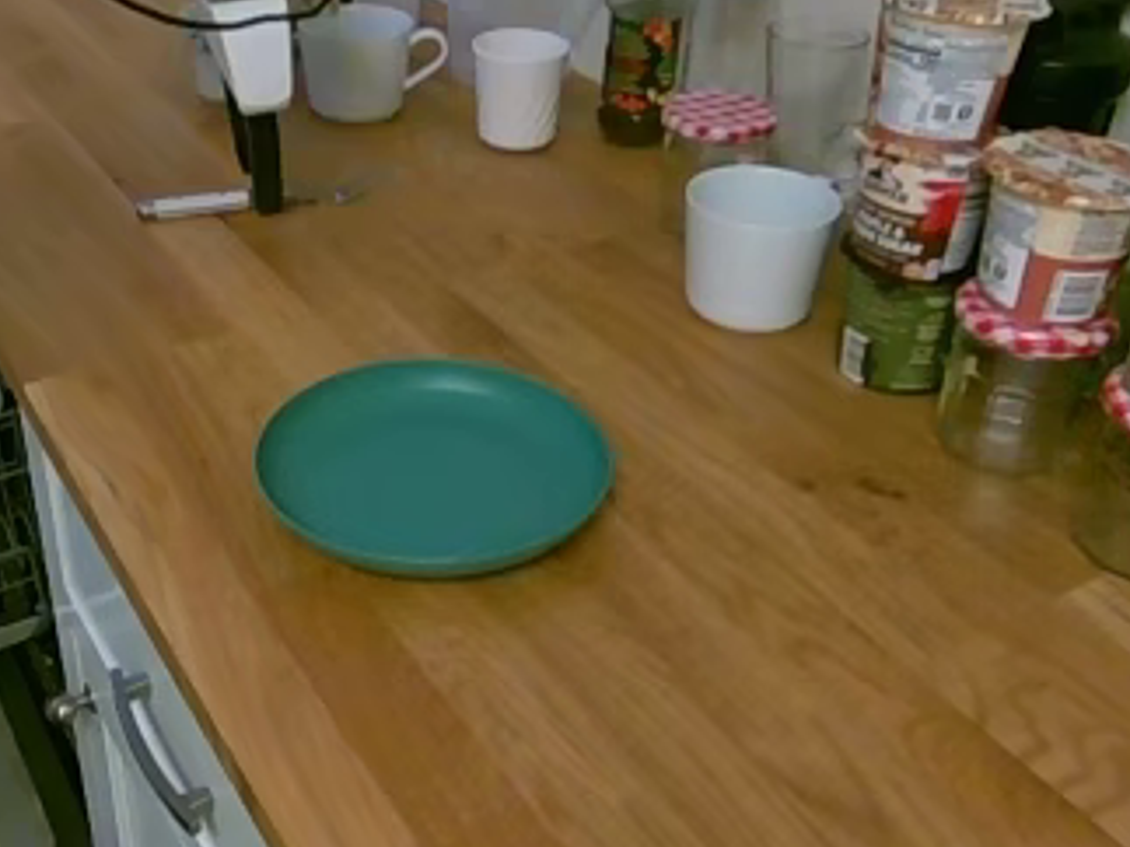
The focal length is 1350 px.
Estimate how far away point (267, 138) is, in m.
0.972
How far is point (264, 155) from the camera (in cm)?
98.1
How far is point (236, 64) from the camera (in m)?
0.898
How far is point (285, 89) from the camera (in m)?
0.913
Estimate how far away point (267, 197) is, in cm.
100.6
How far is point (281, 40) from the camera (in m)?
0.898
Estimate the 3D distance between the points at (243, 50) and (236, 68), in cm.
1.2
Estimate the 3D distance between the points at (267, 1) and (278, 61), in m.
0.039
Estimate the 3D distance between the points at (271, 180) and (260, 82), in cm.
10.4
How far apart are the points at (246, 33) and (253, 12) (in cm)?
1.4
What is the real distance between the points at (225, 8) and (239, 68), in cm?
3.9
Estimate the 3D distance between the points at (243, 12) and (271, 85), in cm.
5.1
